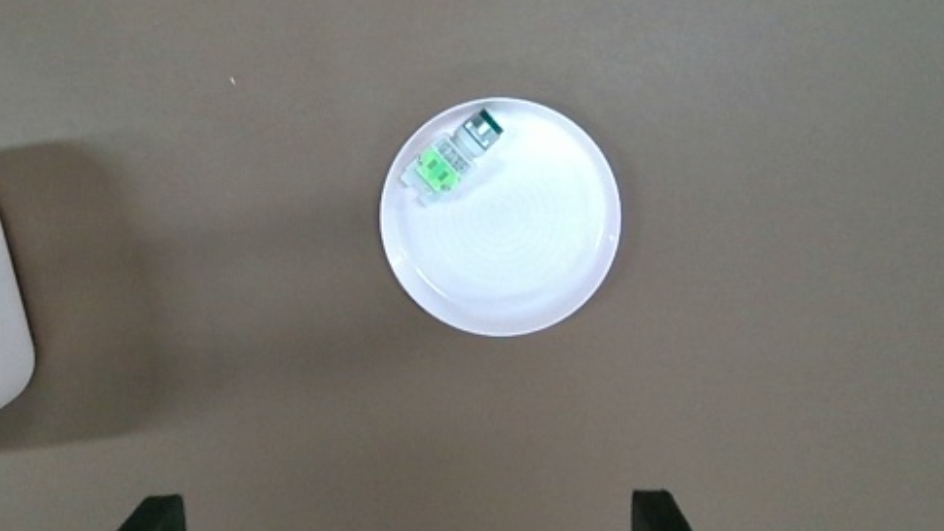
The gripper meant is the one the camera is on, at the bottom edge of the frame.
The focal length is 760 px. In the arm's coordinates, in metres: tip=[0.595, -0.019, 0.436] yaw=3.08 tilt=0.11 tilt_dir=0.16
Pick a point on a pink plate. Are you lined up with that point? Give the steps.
Pink plate: pixel (512, 242)
Going straight down, the gripper lands at: (502, 229)
Error right in the image ≈ 0.009 m
Error up in the image ≈ -0.010 m
Image right, in the arm's axes = (cos(yaw), sin(yaw)) = (cos(3.08), sin(3.08)) = (-0.998, 0.062)
Image up, in the arm's axes = (-sin(yaw), cos(yaw)) = (-0.062, -0.998)
Move = error right * image right + error up * image up = 0.009 * (-0.998, 0.062) + (-0.010) * (-0.062, -0.998) = (-0.008, 0.011) m
Goal = tip + move = (0.595, -0.019) + (-0.008, 0.011) = (0.587, -0.008) m
Distance to move = sqrt((-0.008)^2 + 0.011^2) = 0.014 m
Lined up (within 0.02 m)? 0.014 < 0.02, so yes
